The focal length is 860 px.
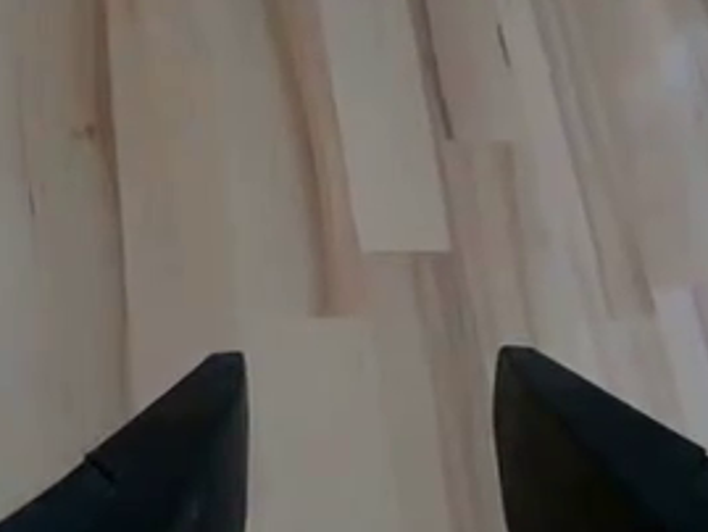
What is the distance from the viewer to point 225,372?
9.6cm

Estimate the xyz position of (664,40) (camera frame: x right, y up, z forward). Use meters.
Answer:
(0.158, 0.116, 0.450)

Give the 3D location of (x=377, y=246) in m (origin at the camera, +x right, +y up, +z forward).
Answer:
(0.009, 0.008, 0.343)

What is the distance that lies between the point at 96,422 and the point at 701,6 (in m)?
0.382

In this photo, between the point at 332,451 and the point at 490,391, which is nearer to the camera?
the point at 332,451

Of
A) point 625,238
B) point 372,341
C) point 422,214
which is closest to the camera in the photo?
point 372,341

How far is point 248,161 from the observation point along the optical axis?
33.2 centimetres

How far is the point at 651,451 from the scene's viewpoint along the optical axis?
0.078 meters

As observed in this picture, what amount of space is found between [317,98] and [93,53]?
3.63 inches

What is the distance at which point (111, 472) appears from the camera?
7.1cm

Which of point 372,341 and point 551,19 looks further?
point 551,19

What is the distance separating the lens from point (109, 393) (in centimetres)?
28.3

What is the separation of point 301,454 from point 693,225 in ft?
0.739

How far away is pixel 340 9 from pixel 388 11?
0.023 m

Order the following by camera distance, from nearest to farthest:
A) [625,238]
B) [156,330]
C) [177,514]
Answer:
1. [177,514]
2. [156,330]
3. [625,238]

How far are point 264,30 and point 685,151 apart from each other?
0.215 m

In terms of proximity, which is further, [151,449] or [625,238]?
[625,238]

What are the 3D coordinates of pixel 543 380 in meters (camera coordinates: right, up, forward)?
(0.020, -0.012, 0.095)

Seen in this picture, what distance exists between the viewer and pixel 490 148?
38.2 cm

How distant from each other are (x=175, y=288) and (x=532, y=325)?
149mm

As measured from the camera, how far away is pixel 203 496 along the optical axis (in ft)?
0.243

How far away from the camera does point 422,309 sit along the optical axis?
342 mm

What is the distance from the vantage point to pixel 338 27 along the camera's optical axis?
0.370m
